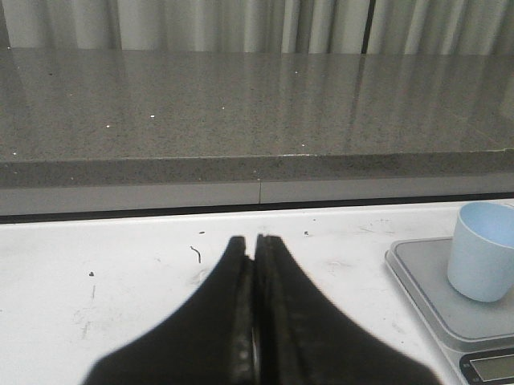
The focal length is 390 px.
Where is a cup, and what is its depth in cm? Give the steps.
Location: (480, 264)
Edge pixels: (480, 202), (480, 301)
Size in pixels = 301 - 202 = 99 px
Real size ~ 10.0 cm
Distance = focal length * real size / size in pixels = 390 * 10.0 / 99 = 39.4 cm
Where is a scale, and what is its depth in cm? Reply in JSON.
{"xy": [471, 330], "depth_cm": 37.5}
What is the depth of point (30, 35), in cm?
103.4
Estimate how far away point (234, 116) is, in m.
0.677
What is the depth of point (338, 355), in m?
0.063
